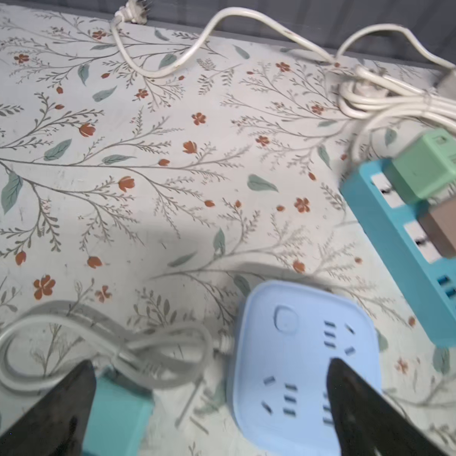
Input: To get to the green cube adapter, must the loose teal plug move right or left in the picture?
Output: Right.
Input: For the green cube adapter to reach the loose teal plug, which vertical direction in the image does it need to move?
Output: Down.
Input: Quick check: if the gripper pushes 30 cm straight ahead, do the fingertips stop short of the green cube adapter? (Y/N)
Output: N.
